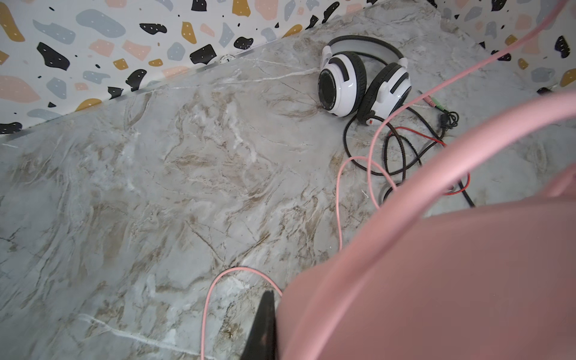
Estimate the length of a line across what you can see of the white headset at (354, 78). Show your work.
True size ≈ 15.3 cm
Edge pixels: (319, 74), (411, 86)
Size in the image = sqrt((411 - 319)^2 + (86 - 74)^2) = 93 px
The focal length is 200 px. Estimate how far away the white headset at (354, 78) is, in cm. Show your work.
Distance from the camera = focal length * true size / size in the image = 200 * 15.3 / 93 = 32.9 cm
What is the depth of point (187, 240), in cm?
32.2
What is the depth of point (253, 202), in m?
0.347
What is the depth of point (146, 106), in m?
0.411
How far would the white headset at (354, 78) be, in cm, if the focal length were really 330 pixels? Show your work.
Distance from the camera = focal length * true size / size in the image = 330 * 15.3 / 93 = 54.3 cm
